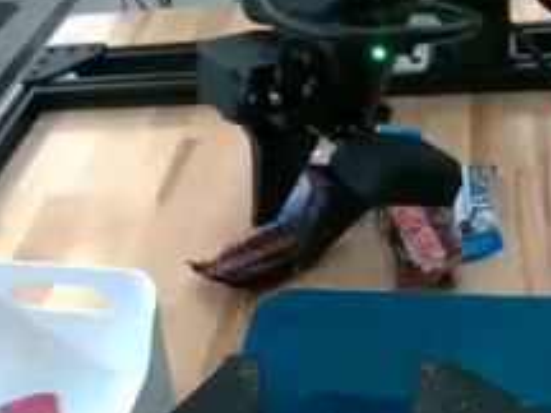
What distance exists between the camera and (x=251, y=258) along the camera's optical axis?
0.493 m

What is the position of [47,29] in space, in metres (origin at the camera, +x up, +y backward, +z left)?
(0.630, -2.965, 0.816)

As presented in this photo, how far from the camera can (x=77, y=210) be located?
59.6 centimetres

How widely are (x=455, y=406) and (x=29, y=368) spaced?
1.345ft

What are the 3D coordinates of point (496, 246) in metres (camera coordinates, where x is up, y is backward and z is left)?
(-0.024, -0.497, -0.132)

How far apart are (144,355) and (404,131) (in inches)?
11.14

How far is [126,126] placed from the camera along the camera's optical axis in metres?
0.675

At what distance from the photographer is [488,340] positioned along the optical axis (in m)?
0.392

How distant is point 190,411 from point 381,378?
1.135 ft

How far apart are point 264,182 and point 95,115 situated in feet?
0.841

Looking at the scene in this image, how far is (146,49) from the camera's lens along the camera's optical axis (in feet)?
2.424

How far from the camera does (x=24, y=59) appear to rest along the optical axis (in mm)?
2809

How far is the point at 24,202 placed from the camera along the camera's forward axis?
2.017 feet

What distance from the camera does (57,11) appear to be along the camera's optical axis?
307.0cm

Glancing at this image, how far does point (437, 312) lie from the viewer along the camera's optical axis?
15.26 inches

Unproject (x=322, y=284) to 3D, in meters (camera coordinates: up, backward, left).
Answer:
(-0.047, -0.497, -0.028)
